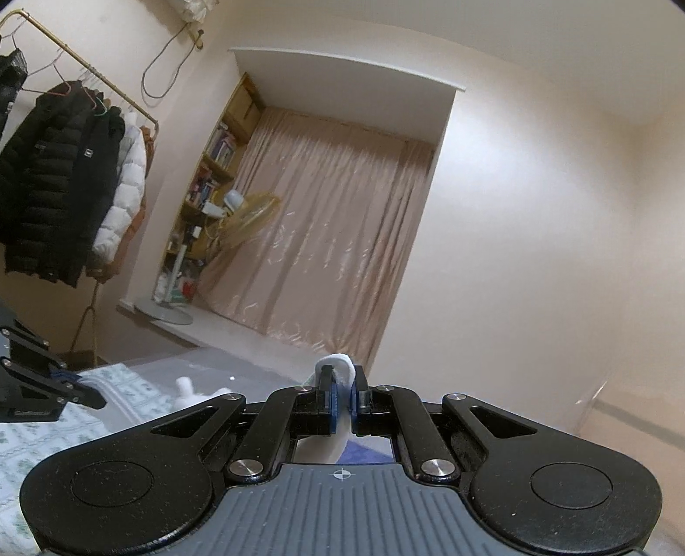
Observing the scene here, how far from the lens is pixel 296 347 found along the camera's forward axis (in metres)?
2.207

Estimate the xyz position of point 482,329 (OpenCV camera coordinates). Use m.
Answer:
(0.664, 0.241, 1.432)

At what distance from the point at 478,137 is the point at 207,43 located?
1.852m

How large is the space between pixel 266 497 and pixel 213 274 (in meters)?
2.469

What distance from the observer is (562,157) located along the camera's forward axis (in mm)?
1477

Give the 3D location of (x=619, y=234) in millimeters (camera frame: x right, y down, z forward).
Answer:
(1630, -285, 1395)

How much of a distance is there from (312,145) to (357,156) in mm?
366

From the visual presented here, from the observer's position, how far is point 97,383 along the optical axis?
0.645 metres

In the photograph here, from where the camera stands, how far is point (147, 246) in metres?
1.684

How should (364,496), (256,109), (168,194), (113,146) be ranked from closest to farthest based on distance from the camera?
(364,496)
(113,146)
(168,194)
(256,109)

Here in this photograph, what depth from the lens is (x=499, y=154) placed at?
151.1cm

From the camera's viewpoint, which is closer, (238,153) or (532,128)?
(532,128)

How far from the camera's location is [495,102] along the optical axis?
154.3cm

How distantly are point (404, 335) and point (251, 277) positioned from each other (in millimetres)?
1310

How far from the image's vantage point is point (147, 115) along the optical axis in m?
1.306

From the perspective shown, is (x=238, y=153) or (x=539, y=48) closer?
(x=539, y=48)

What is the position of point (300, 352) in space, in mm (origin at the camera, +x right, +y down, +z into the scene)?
(-278, 488, 2090)

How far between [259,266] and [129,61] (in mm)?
1669

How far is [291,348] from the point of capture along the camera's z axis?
6.950 ft

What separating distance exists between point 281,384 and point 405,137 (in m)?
2.012

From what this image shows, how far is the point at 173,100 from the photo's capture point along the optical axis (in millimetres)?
1621

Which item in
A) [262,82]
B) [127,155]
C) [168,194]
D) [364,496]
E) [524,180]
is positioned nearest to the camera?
[364,496]

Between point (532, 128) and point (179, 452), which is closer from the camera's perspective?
point (179, 452)
